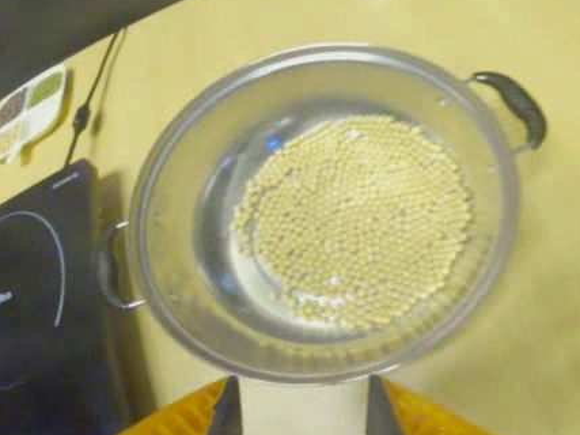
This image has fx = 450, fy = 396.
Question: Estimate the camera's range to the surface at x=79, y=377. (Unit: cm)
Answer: 29.3 cm

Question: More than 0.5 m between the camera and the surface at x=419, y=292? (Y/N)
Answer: N

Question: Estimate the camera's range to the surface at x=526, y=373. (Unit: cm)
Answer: 24.4 cm

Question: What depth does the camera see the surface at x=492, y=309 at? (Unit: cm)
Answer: 27.2 cm

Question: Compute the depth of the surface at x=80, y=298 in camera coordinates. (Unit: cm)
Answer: 32.6 cm

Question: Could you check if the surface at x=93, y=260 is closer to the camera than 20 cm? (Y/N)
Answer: N

